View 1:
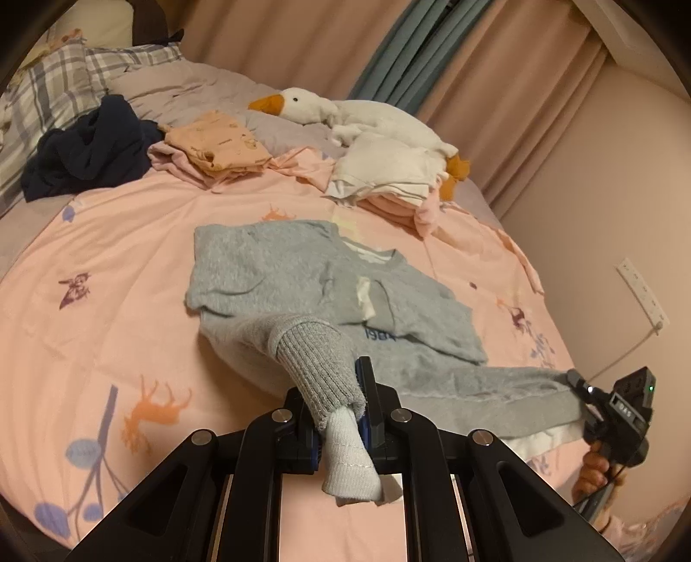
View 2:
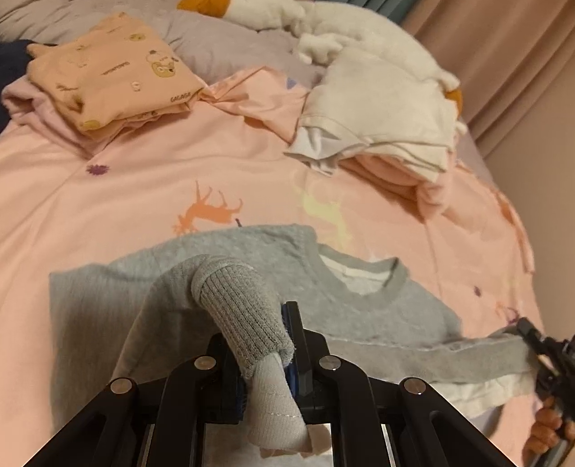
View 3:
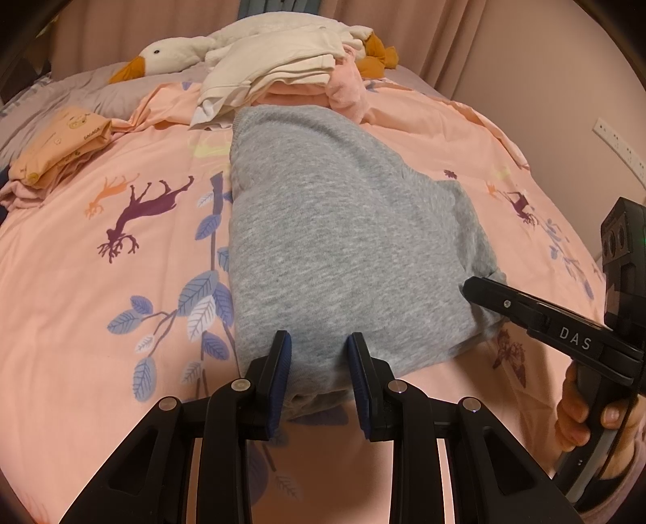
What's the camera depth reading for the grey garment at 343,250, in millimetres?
134
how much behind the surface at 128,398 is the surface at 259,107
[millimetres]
83
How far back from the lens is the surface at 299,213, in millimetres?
138
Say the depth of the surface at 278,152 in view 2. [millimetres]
371
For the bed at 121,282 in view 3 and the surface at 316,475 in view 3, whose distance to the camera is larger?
bed at 121,282 in view 3
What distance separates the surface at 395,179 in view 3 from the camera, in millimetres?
188
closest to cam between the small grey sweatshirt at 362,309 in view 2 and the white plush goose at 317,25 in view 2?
small grey sweatshirt
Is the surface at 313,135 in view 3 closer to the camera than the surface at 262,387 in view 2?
No
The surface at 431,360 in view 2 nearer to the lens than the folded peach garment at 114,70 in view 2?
Yes
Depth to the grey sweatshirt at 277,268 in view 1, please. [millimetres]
332
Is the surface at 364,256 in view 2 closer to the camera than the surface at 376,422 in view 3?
No
